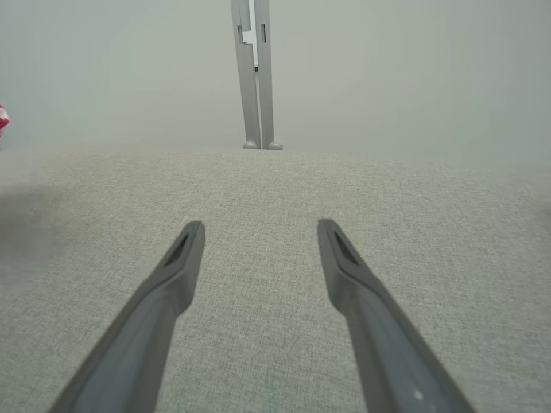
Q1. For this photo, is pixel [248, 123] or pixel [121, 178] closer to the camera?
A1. Pixel [121, 178].

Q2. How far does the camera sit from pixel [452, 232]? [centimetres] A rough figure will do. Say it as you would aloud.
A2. Twenty-four centimetres.

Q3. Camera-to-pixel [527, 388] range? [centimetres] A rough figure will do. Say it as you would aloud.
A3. Fifteen centimetres.

